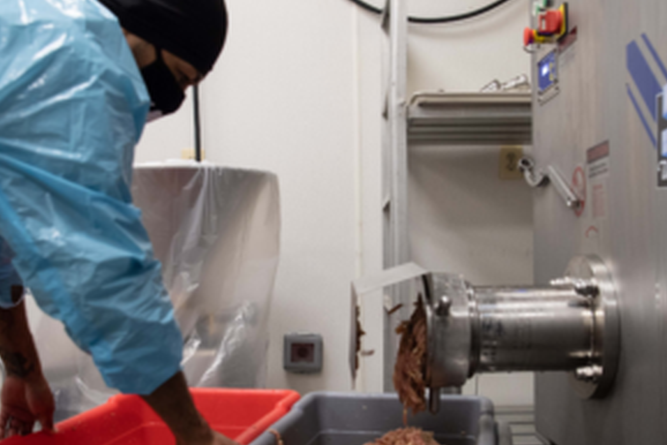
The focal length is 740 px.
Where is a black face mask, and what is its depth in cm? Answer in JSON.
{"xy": [162, 88], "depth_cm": 122.0}
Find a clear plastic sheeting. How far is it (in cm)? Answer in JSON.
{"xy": [197, 277], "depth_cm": 203.3}
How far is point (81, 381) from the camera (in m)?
2.041
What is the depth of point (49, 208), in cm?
93.4
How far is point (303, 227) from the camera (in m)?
2.697
